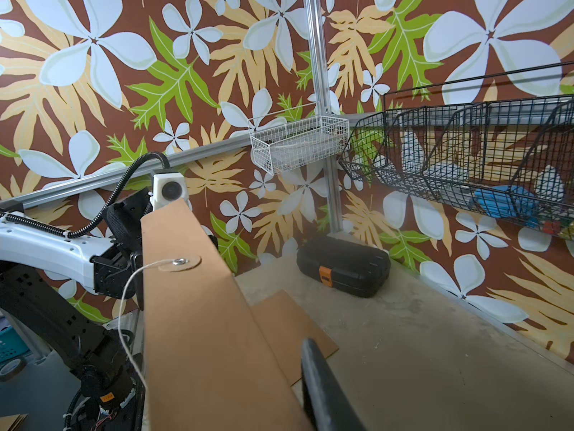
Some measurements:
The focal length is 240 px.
I want to know how far the point at 76,56 is from the camera. Measure in cm. Just the number.
53.1

How much distance lies between the point at 297,149 and the point at 76,56, point to point (cm)? Just the number.
57.3

Find the depth of the point at 297,149. Measure in cm. Just the number.
67.4

Compare the depth of the point at 103,36 and the point at 251,23. Which is farther?
point at 251,23

Checking: how far is the point at 154,127 from my camera right now (cm)? Just the number.
64.3

Find the distance between the point at 226,190 and the camera. Measure in cm. Just the number.
79.0

